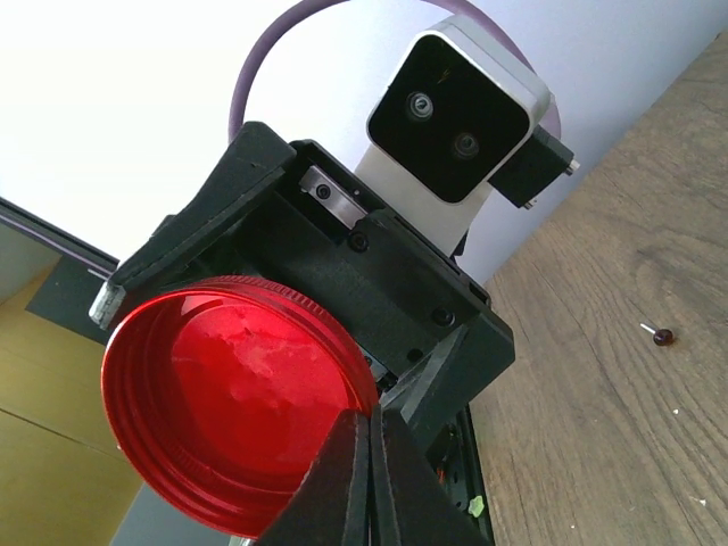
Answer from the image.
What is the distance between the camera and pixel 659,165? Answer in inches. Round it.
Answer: 20 in.
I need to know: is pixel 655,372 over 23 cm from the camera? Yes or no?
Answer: Yes.
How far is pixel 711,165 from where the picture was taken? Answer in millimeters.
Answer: 448 mm.
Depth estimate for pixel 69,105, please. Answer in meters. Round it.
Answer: 0.69 m.
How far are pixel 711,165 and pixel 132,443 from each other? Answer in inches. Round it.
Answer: 22 in.
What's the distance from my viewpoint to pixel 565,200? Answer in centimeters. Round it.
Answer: 65 cm.
